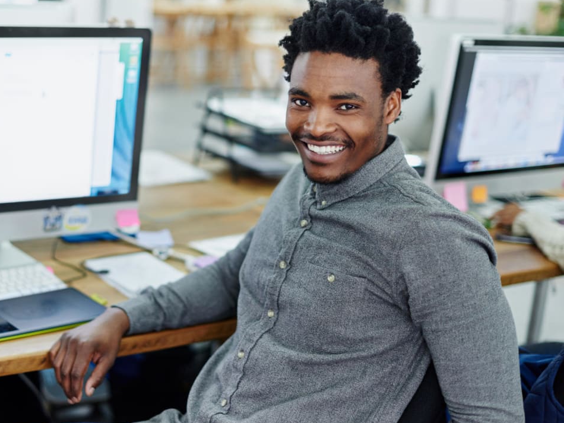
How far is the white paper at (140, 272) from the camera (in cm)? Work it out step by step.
Endpoints: (83, 263), (184, 274)
Actual size ≈ 21.0 cm
Apparent size = √((184 - 83)² + (274 - 263)²) = 102 px
Focal length ≈ 820 px
Depth = focal length × actual size / apparent size = 820 × 21.0 / 102 = 168.8 cm
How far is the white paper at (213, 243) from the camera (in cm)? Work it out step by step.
Endpoints: (188, 245), (245, 236)
Actual size ≈ 13.5 cm
Apparent size = √((245 - 188)² + (245 - 236)²) = 58 px
Depth = focal length × actual size / apparent size = 820 × 13.5 / 58 = 190.9 cm
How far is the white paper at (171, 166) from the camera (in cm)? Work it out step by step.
Endpoints: (139, 175), (211, 175)
Actual size ≈ 22.7 cm
Apparent size = 211 - 139 = 72 px
Depth = focal length × actual size / apparent size = 820 × 22.7 / 72 = 258.5 cm
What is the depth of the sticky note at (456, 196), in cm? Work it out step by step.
Endpoints: (462, 181), (462, 211)
Actual size ≈ 8.1 cm
Apparent size = 211 - 181 = 30 px
Depth = focal length × actual size / apparent size = 820 × 8.1 / 30 = 221.4 cm
